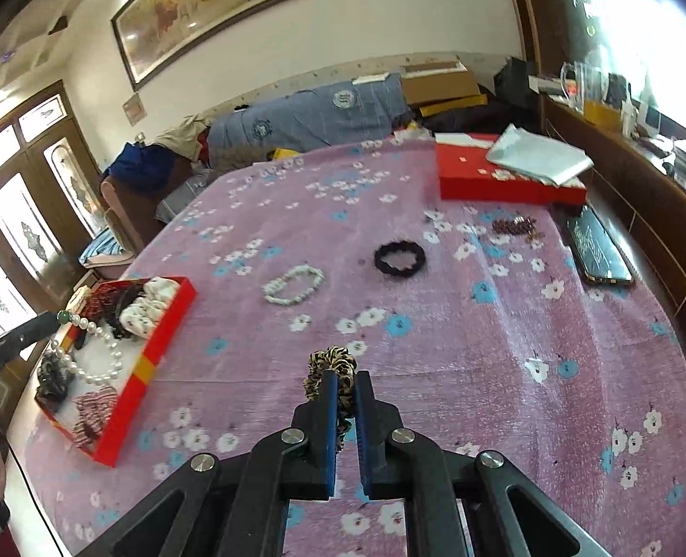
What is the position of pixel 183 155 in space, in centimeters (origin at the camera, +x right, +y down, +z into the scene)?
(-114.9, -92.2, 173.9)

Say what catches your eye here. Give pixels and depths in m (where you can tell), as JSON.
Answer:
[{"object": "phone", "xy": [600, 249]}, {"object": "black scrunchie", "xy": [400, 258], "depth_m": 0.314}, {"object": "pale bead bracelet", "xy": [294, 285]}, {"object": "red box", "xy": [501, 186], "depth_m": 0.346}, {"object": "red tray", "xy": [155, 355], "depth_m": 0.276}, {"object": "leopard-print scrunchie", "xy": [331, 362]}]

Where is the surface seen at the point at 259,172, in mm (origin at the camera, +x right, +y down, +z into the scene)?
(-206, -266, 666)

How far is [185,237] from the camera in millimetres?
512

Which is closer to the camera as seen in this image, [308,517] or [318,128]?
[308,517]

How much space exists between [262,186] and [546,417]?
2.045ft

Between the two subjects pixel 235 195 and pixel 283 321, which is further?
pixel 235 195

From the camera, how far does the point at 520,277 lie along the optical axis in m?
0.255

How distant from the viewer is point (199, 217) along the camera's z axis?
56.2 centimetres

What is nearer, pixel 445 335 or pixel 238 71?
pixel 445 335

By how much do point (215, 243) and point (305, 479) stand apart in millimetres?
455

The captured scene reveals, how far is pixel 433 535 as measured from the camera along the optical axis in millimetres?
39

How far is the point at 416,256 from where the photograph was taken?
0.996 feet

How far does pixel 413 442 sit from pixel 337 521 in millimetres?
131

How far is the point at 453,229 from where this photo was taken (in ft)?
1.080

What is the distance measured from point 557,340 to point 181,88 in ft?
9.074

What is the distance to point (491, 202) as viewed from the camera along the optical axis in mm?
361

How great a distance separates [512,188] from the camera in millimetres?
340
